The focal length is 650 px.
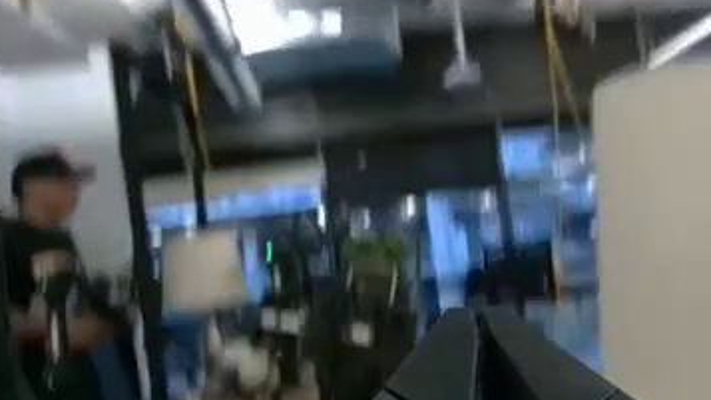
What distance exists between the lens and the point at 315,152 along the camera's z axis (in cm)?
338.9

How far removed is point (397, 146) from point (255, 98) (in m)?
0.753

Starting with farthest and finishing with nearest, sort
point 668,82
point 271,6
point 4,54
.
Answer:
point 271,6 > point 4,54 > point 668,82

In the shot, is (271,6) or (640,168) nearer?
(640,168)

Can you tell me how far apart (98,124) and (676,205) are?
2.955m

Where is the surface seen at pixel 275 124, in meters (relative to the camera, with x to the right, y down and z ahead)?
(-0.394, -0.381, 3.401)

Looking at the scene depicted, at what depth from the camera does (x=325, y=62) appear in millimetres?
3427

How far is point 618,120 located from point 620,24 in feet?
11.997

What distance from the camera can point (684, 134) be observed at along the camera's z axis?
313mm

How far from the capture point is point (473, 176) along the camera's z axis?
3.413m

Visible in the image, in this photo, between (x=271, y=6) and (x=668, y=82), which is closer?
(x=668, y=82)

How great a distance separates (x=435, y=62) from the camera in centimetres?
349.7

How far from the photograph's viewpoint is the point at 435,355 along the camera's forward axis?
0.276 feet

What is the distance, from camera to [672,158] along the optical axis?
1.039 feet

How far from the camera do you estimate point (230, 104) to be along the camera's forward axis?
3398 millimetres

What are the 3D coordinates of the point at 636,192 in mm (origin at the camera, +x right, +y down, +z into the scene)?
(150, -5, 332)

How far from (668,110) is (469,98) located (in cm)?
323.4

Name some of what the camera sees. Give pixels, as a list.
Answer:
- person [46,309]
